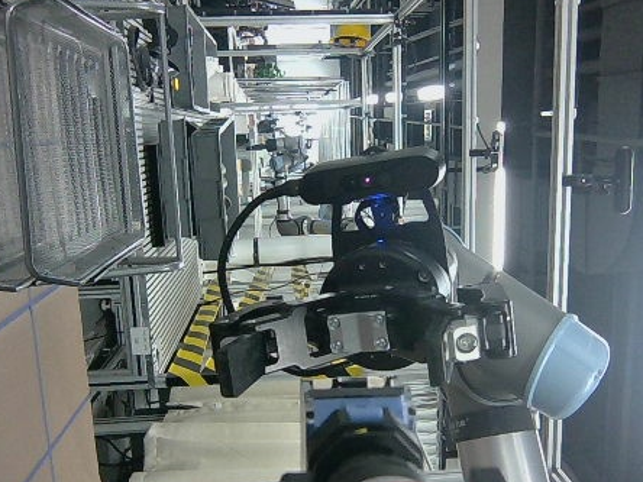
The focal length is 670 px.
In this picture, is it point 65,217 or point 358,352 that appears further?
point 65,217

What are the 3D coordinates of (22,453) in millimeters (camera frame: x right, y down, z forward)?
(-424, 302, 949)

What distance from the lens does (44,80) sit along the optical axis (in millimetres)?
709

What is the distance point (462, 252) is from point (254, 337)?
21.8cm

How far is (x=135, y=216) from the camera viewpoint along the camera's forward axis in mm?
953

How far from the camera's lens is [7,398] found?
91.2cm

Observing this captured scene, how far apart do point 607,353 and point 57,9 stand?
587 mm

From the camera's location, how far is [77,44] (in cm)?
79.3

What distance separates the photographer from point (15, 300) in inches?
37.66

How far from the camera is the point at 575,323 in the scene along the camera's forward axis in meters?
0.483

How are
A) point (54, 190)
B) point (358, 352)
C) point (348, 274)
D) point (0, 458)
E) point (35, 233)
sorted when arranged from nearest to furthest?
point (358, 352), point (348, 274), point (35, 233), point (54, 190), point (0, 458)

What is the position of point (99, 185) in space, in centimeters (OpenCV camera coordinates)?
(-28.1, -6.9, 85.9)

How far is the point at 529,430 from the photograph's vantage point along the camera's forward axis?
578 millimetres

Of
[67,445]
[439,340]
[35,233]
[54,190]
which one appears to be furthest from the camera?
[67,445]

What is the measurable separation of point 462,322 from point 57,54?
62.8 cm

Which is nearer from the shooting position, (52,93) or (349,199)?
(349,199)

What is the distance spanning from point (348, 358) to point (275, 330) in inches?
1.80

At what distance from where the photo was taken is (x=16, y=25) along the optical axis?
625 millimetres

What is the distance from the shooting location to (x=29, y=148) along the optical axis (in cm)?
63.2

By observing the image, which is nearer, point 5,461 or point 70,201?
point 70,201

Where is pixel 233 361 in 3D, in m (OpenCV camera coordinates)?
(-0.039, 0.053, 0.295)

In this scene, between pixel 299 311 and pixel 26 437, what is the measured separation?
80.0 centimetres

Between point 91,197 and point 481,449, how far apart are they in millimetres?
549
